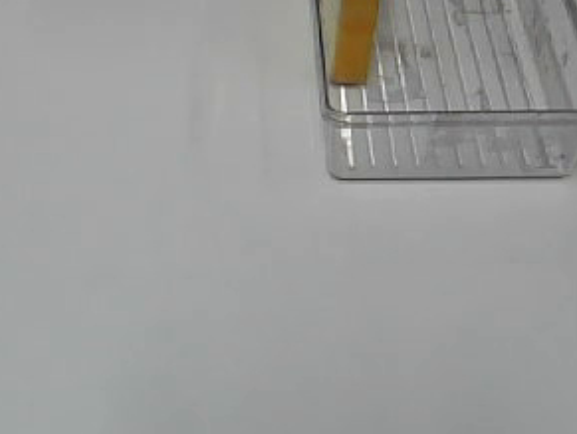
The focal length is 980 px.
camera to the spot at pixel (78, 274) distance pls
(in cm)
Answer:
43.7
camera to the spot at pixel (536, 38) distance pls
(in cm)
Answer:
53.6
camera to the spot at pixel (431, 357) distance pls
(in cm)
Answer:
41.6
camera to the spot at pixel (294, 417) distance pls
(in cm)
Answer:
39.6
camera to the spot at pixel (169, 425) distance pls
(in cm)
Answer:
39.2
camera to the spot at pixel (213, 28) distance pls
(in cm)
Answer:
55.1
